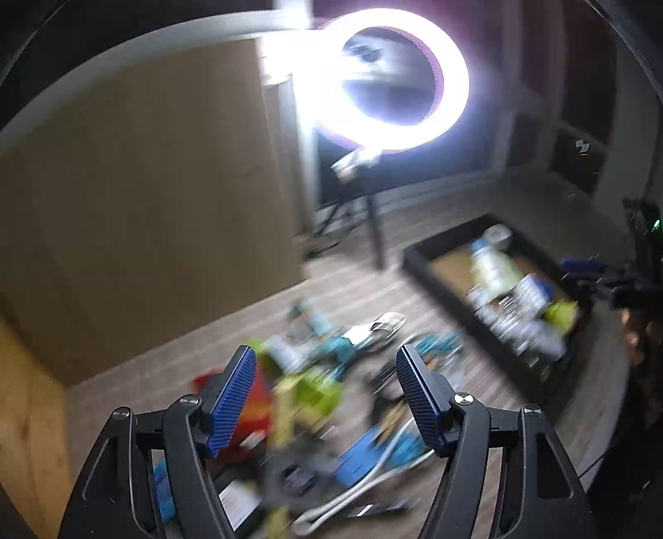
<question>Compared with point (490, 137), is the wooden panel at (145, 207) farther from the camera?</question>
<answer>No.</answer>
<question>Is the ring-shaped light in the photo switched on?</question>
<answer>Yes, the ring-shaped light is switched on.</answer>
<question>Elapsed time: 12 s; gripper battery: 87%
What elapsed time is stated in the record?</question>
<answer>The stated elapsed time is 12 s.</answer>
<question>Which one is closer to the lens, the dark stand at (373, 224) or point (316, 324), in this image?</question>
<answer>Point (316, 324).</answer>
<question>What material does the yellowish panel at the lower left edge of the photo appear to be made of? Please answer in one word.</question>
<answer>Wood</answer>
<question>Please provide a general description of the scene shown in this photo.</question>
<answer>A two-fingered black gripper with blue pads is positioned above a light, striped surface covered with a blurry pile of assorted colourful objects. A bright ring light on a dark stand illuminates the area, and a black-edged tray holding further items lies to the right. A large brown panel stands on the left.</answer>
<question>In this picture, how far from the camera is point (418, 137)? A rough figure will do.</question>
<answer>About 358 millimeters.</answer>
